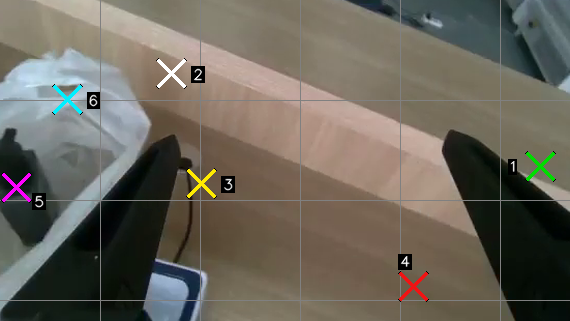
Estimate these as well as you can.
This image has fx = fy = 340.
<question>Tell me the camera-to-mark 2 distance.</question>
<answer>50.8 centimetres</answer>
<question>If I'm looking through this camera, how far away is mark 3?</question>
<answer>49.0 centimetres</answer>
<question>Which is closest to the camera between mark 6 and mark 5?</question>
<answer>mark 5</answer>
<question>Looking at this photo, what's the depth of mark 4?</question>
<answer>46.6 centimetres</answer>
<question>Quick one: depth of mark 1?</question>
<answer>27.0 centimetres</answer>
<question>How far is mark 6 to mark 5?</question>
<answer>11.7 centimetres</answer>
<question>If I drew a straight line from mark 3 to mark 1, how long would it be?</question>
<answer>39.6 centimetres</answer>
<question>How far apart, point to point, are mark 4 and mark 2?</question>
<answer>46.8 centimetres</answer>
